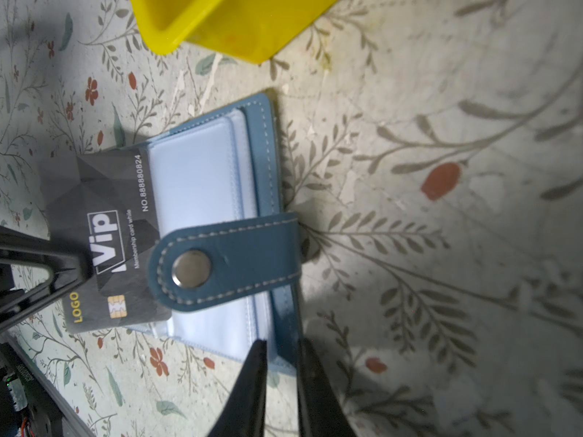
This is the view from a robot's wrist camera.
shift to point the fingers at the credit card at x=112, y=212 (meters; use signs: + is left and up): (+0.089, +0.033)
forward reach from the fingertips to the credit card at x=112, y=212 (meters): 0.050
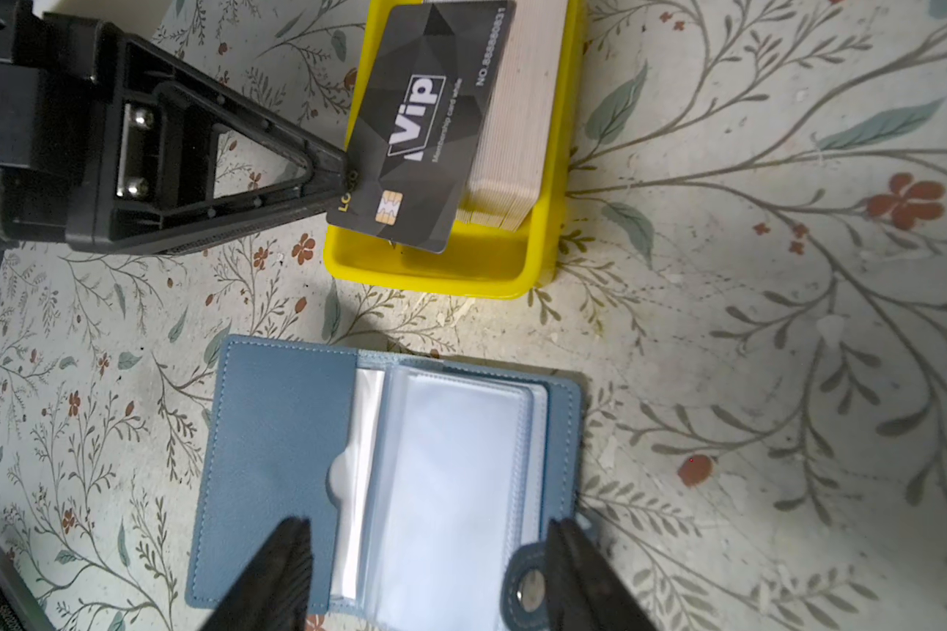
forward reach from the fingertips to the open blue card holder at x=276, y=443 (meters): 0.085
